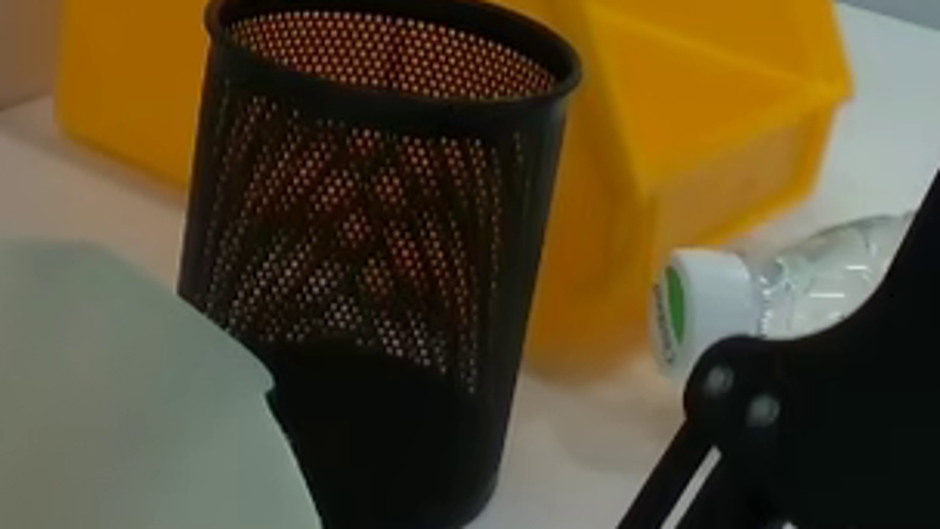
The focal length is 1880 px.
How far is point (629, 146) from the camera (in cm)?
46.5
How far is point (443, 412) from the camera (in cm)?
40.3
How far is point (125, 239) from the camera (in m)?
0.528
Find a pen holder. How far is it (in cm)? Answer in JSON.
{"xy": [378, 125], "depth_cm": 37.0}
